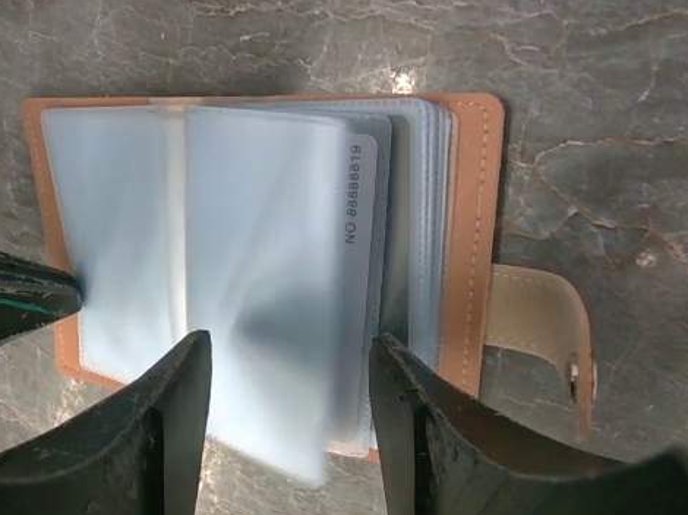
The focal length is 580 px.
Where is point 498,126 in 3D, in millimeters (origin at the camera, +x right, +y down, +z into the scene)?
(36, -31, 141)

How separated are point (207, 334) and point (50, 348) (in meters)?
0.112

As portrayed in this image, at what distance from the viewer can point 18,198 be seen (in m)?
0.211

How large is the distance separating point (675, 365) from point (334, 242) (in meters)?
0.084

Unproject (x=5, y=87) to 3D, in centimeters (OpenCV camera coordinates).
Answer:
(-12.5, -6.3, 20.2)

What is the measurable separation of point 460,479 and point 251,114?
101mm

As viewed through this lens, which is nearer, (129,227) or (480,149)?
(480,149)

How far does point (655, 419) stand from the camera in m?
0.142

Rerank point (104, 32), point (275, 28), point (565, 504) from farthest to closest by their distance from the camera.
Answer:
point (104, 32)
point (275, 28)
point (565, 504)

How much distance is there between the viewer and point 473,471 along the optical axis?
0.066 metres

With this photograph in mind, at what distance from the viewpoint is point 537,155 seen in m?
0.141

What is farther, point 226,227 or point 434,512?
point 226,227

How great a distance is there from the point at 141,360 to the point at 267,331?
0.064 meters

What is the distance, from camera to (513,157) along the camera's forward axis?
143 millimetres

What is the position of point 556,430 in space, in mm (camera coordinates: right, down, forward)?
(55, 45, 151)

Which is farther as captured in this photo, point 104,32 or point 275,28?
point 104,32

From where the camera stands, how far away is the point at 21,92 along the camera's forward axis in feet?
0.656

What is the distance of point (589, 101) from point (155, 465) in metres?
0.118

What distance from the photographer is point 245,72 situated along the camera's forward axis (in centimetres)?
16.5

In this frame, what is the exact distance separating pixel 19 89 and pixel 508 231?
0.576ft

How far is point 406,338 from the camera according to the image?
0.152 m

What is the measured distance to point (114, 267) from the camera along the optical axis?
0.186 m

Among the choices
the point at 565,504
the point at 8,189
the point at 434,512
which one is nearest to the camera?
the point at 565,504
